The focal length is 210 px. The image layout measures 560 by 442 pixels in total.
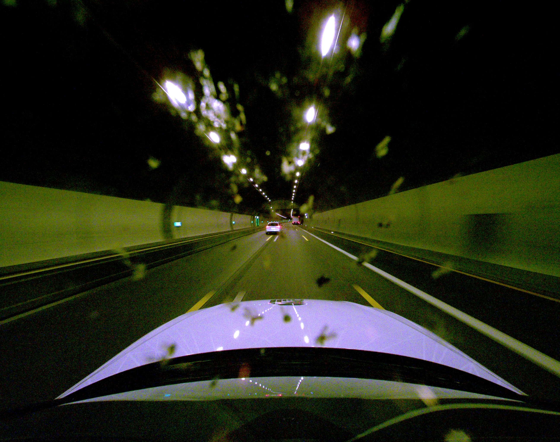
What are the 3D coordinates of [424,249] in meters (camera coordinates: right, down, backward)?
(6.59, 1.36, -9.81)

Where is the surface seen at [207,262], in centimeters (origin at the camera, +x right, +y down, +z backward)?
(-289, 159, -788)

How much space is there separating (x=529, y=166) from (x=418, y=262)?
3.88 metres

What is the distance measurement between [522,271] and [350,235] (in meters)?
14.5

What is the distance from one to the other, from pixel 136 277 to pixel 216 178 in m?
17.6

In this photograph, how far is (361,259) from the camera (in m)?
8.12

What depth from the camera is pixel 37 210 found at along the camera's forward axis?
845 centimetres

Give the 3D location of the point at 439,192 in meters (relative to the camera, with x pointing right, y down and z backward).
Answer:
(6.77, -1.19, -9.11)

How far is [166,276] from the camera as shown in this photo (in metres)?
5.96

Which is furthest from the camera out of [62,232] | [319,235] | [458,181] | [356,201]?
[319,235]

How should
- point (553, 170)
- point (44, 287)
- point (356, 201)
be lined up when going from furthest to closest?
point (356, 201) → point (553, 170) → point (44, 287)

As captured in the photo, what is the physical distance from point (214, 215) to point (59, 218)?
1939 centimetres

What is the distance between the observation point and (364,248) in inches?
444

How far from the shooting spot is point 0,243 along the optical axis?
287 inches

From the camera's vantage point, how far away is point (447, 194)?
8.75 metres

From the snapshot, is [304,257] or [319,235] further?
[319,235]

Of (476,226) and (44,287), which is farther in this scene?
(476,226)

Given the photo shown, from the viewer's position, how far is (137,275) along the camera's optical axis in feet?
19.7

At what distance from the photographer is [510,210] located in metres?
6.33

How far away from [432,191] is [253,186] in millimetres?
28180

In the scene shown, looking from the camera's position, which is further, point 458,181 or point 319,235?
point 319,235

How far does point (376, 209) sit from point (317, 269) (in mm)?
11111

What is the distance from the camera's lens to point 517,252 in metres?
5.97
